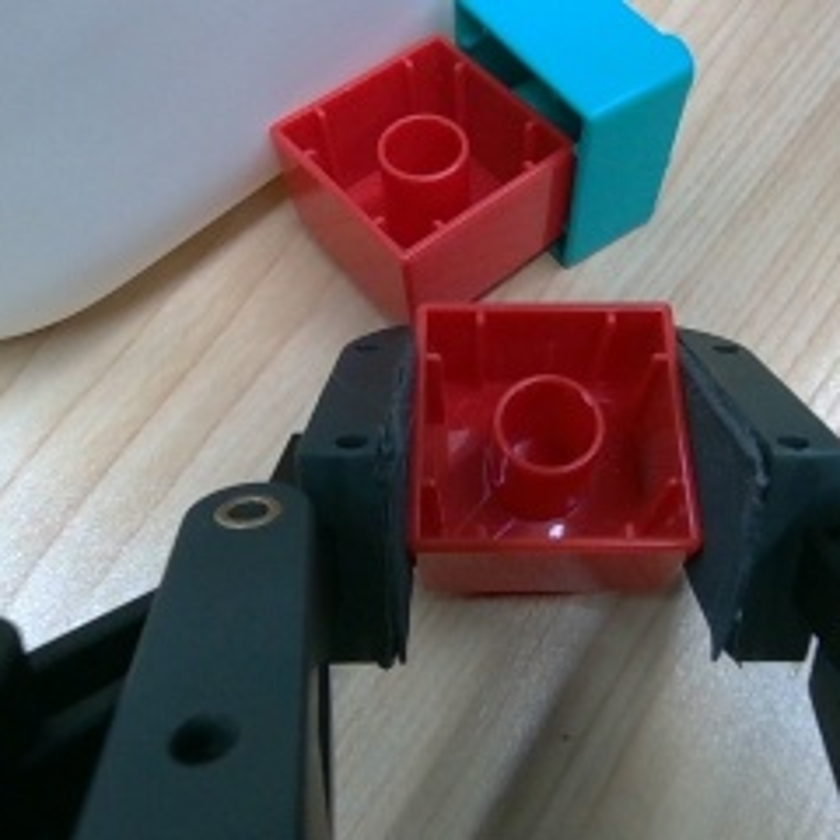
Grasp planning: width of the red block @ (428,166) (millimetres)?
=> My estimate is 38 millimeters.
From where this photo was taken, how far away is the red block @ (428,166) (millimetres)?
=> It's about 117 millimeters away.
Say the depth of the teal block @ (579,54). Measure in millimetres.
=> 105 millimeters, roughly.
